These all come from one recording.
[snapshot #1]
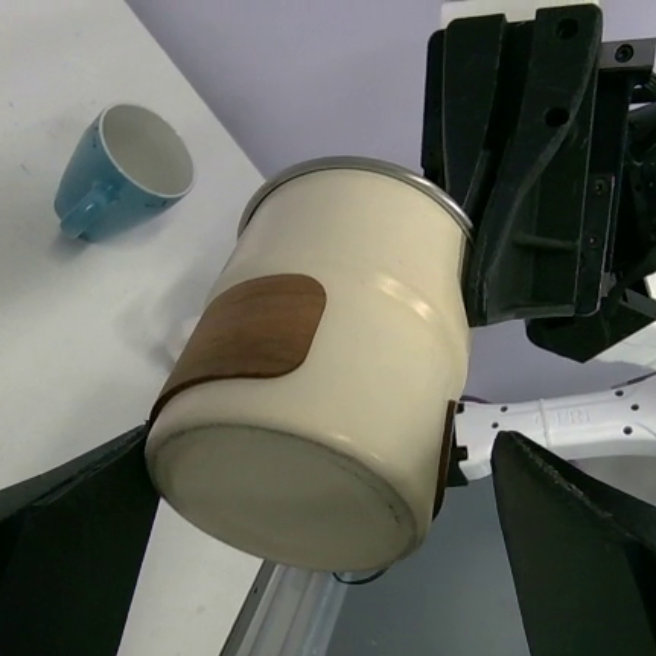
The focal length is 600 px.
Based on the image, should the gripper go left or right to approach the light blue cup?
left
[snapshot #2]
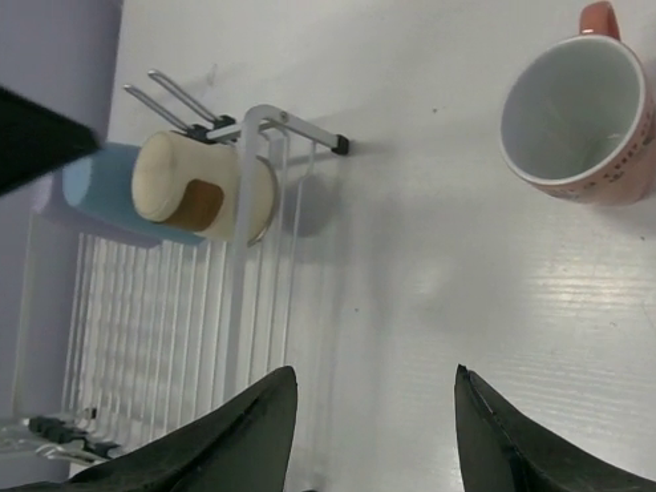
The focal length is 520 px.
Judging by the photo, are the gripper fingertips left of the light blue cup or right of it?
right
